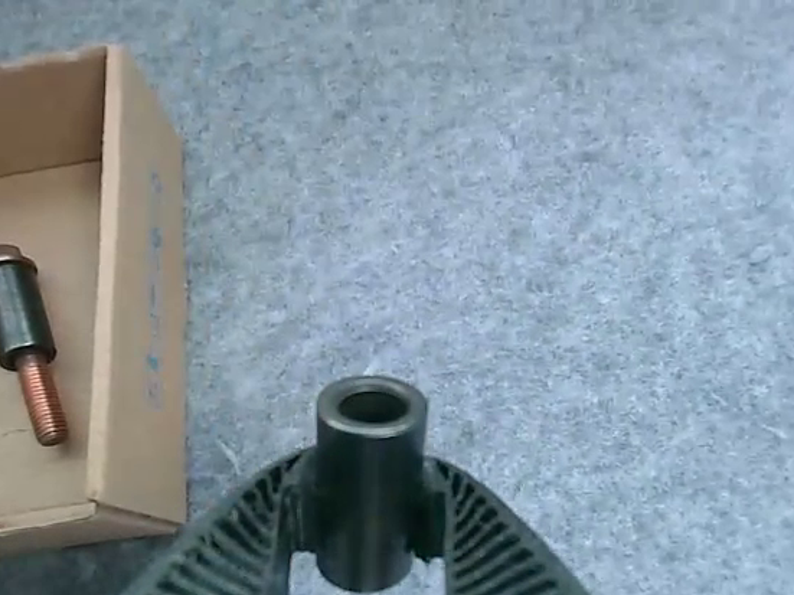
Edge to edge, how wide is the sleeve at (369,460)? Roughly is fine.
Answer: Around 2 centimetres.
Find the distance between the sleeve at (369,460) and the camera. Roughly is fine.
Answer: Around 11 centimetres.
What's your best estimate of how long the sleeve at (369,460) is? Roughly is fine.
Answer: Around 4 centimetres.
